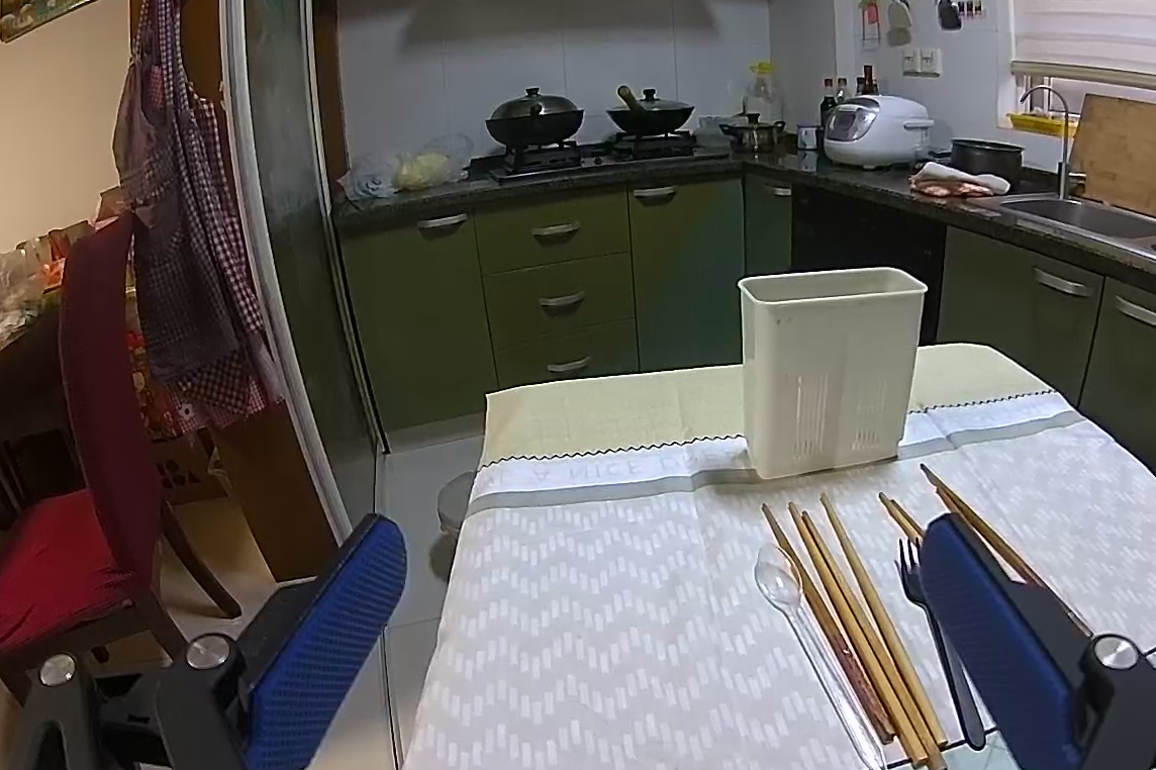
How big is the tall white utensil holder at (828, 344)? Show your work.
Real size ≈ 16.6 cm
Edge pixels: (832, 271), (839, 467)
Apparent size = √((839 − 832)² + (467 − 271)²) = 196 px
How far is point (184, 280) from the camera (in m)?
0.93
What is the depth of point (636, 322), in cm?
204.4
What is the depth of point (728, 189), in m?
1.98
